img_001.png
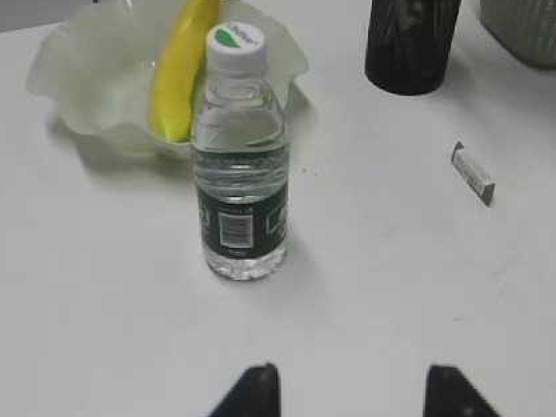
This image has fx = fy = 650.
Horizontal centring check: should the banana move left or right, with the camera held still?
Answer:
right
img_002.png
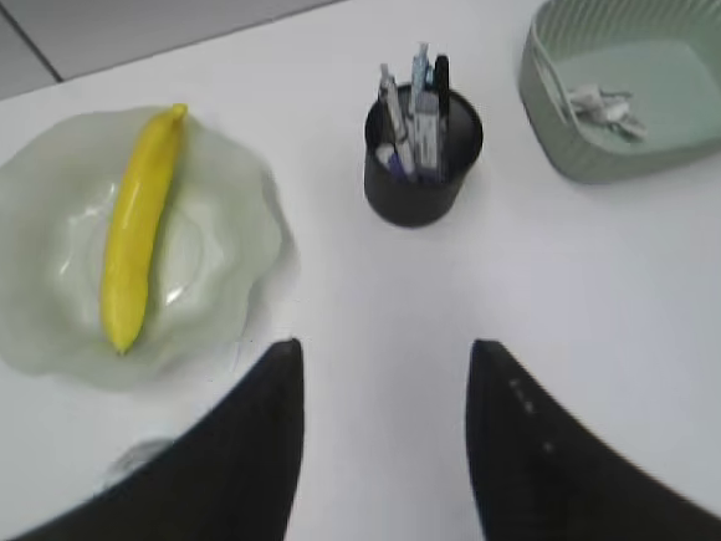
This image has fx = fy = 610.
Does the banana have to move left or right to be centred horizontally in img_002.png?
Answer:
right
